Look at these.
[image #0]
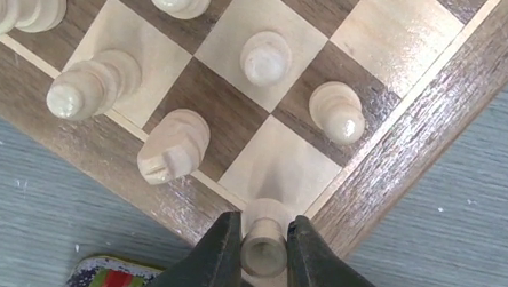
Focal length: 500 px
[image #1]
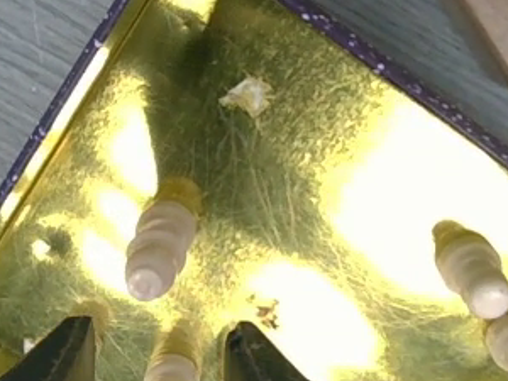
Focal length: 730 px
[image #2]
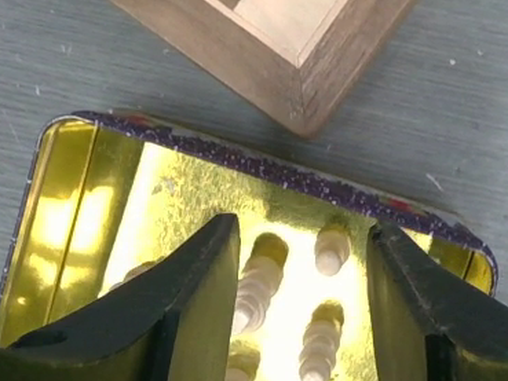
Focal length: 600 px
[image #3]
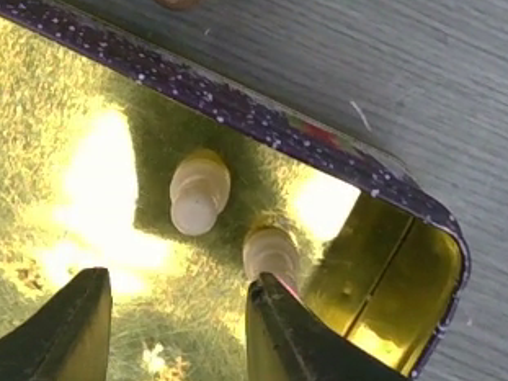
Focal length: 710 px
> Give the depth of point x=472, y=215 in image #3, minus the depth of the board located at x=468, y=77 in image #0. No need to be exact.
5cm.
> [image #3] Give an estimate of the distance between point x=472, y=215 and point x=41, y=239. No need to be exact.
12cm.
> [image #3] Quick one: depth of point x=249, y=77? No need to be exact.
19cm.
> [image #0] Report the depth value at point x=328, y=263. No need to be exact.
10cm.
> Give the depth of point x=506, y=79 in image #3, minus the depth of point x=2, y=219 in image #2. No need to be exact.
-9cm.
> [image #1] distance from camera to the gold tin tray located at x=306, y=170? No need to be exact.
21cm.
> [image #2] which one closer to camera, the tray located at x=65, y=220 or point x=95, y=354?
Point x=95, y=354.
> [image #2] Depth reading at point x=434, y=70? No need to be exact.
24cm.
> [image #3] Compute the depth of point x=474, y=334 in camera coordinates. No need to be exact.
22cm.
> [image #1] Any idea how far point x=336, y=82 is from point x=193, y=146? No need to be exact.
4cm.
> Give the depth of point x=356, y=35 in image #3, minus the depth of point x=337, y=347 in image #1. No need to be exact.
-3cm.
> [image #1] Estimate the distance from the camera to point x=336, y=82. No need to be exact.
20cm.
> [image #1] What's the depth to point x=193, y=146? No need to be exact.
21cm.
